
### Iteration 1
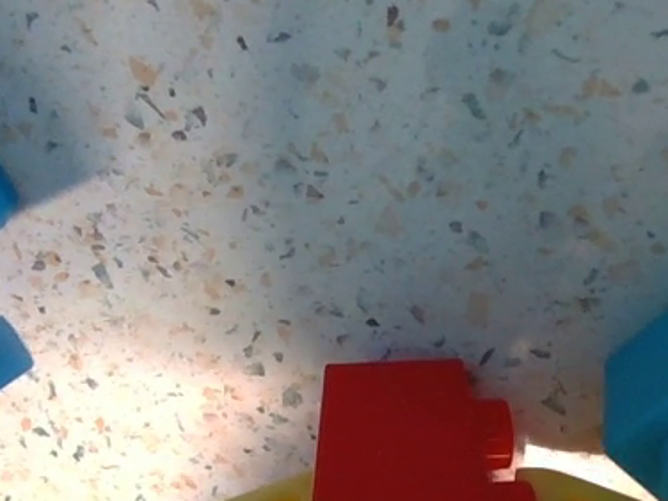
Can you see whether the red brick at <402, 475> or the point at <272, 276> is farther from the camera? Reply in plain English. The point at <272, 276>, I'd say.
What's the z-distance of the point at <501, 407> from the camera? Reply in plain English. Roughly 3.7 inches from the viewpoint.

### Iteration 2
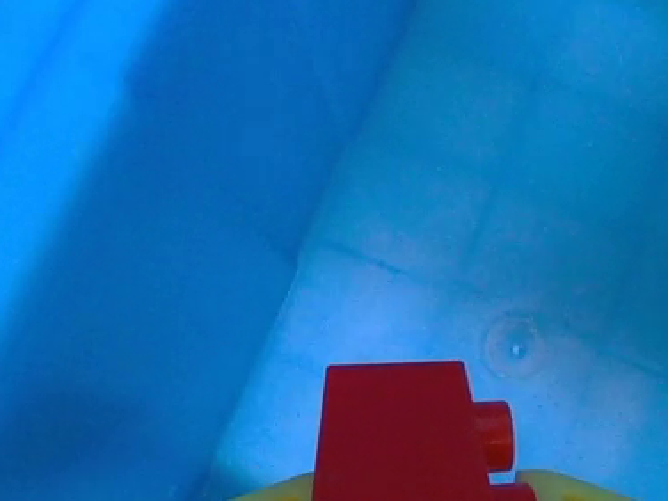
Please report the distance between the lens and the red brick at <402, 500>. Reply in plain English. I'd estimate 2.8 inches.
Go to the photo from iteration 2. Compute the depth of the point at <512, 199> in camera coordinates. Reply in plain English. Estimated at 7.4 inches.
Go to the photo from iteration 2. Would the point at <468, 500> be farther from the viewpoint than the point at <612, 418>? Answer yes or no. No
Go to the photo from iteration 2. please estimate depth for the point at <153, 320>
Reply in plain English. Maybe 4.7 inches.
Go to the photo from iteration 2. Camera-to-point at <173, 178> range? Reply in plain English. It's 4.2 inches away.
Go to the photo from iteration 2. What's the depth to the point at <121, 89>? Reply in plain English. The camera is 3.5 inches from the point at <121, 89>.
